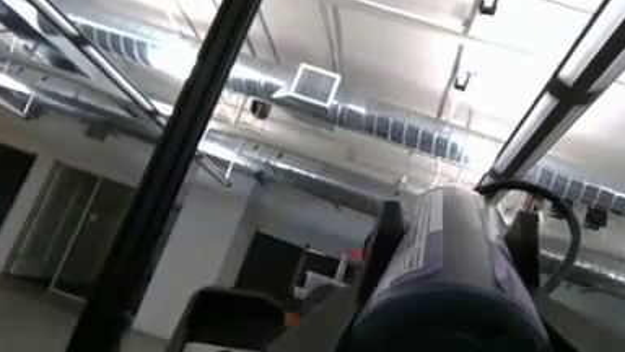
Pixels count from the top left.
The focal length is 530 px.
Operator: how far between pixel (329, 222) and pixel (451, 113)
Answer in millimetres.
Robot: 2067 millimetres
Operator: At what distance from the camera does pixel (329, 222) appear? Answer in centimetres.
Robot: 552.9 centimetres
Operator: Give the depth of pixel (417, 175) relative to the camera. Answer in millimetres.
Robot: 4797 millimetres
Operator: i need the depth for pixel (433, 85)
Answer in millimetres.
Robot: 3694 millimetres
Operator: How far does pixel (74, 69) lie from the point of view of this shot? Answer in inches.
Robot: 202.2 inches
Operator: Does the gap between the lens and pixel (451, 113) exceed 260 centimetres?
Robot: yes
